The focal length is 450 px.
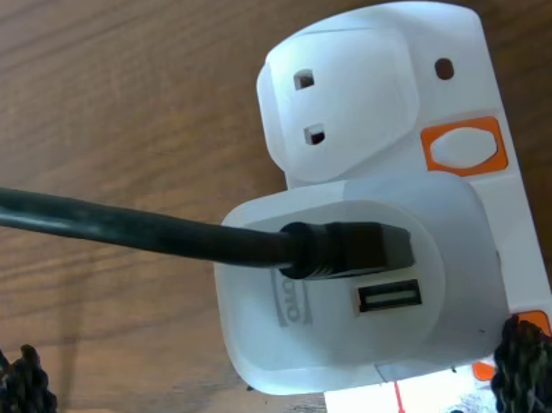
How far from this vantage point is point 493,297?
0.304ft

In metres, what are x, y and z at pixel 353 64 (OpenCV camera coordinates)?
(0.023, -0.042, 0.134)

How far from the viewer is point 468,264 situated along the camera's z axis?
0.093 metres

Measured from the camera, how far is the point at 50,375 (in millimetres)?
207

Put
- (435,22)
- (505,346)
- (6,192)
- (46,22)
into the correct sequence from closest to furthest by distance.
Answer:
(6,192) < (505,346) < (435,22) < (46,22)

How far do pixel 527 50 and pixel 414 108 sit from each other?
2.00 inches

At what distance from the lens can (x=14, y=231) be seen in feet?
0.741

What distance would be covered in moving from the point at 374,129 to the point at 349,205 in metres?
0.038

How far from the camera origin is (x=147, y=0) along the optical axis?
0.681ft

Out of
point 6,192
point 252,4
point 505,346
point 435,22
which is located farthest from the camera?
point 252,4

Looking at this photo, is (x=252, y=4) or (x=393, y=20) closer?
(x=393, y=20)

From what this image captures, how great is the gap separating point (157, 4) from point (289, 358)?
0.569 ft

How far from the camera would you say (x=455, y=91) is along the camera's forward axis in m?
0.128

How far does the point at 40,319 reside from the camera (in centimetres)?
21.3

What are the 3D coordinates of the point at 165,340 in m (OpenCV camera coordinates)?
(-0.047, 0.057, 0.186)

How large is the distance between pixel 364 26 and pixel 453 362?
96mm

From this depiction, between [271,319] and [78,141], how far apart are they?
15.7cm

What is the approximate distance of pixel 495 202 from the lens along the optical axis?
0.406 feet

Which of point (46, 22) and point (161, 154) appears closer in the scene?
point (161, 154)

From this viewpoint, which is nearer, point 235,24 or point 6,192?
point 6,192

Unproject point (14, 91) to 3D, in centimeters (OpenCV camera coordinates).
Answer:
(-14.1, -6.2, 23.6)

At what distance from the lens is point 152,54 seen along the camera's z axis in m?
0.203

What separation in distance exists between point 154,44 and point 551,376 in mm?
192
